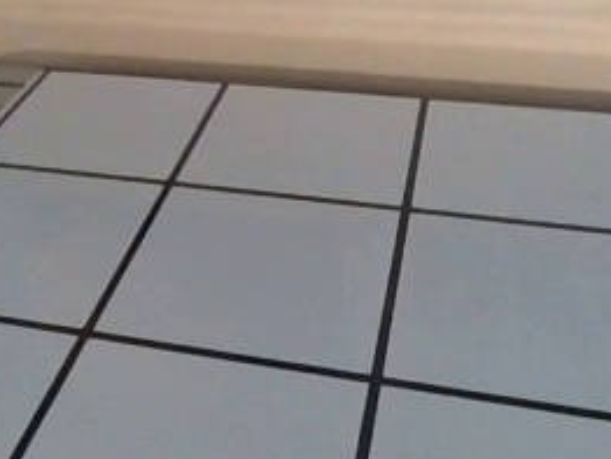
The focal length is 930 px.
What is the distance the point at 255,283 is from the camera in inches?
13.37

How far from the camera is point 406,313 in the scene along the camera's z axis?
12.92 inches

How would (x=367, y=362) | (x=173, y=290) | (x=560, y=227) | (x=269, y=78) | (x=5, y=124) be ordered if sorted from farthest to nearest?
(x=269, y=78)
(x=5, y=124)
(x=560, y=227)
(x=173, y=290)
(x=367, y=362)

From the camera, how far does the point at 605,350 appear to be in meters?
0.316

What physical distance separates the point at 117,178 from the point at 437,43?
0.611 ft

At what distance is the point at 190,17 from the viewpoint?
0.499 metres

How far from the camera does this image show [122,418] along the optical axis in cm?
28.3

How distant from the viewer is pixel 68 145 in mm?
422

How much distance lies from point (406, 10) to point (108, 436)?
28.9 cm

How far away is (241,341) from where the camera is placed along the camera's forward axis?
1.030 ft

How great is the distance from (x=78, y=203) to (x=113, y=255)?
42 millimetres

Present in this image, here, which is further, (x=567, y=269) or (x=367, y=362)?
(x=567, y=269)

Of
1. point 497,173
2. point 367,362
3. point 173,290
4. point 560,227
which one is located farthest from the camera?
point 497,173

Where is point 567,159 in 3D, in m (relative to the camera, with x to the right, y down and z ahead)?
(0.110, -0.030, 0.415)

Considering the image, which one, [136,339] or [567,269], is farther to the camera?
[567,269]

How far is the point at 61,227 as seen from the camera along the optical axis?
36.7 cm

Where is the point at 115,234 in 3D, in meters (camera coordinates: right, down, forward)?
(-0.077, 0.002, 0.365)

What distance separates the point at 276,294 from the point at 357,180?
0.277 feet

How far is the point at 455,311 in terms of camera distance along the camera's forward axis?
13.00 inches

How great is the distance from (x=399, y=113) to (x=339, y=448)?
8.38 inches

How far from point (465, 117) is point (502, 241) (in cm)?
9.9

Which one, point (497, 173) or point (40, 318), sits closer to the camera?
point (40, 318)

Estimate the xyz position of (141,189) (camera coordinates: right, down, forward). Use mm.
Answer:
(-71, -17, 392)
